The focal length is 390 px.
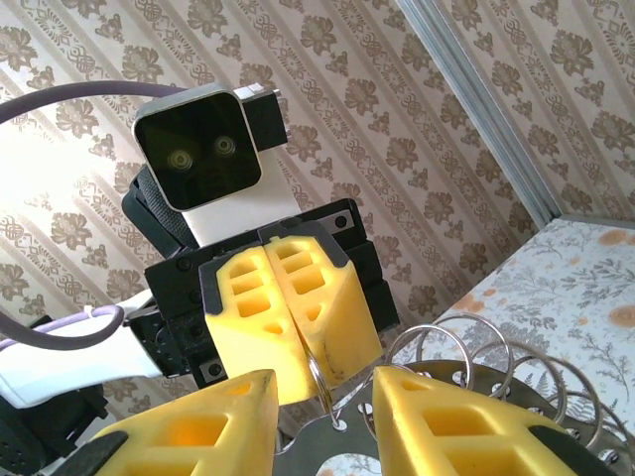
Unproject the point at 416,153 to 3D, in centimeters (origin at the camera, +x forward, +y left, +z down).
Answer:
(76.9, -19.0, -16.8)

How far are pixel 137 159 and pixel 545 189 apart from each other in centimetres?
79.7

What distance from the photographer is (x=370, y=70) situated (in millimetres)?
730

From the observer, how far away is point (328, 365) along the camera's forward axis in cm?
10.2

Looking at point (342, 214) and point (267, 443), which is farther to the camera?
point (342, 214)

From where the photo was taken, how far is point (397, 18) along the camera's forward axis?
72.2 centimetres

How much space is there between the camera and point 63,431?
0.386m

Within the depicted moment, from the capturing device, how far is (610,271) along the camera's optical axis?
1.885ft

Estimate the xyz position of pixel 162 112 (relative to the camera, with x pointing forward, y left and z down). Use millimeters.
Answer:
(142, 58, -46)

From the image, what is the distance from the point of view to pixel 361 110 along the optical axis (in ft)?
2.423

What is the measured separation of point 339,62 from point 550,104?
0.370m

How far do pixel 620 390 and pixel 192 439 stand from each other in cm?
52.6

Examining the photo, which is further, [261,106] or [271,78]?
[271,78]

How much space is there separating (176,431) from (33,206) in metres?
0.763

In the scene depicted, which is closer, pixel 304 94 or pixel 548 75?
pixel 548 75

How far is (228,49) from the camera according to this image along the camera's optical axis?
681 millimetres

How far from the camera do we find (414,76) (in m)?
0.745

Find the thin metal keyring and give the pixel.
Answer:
(318,381)
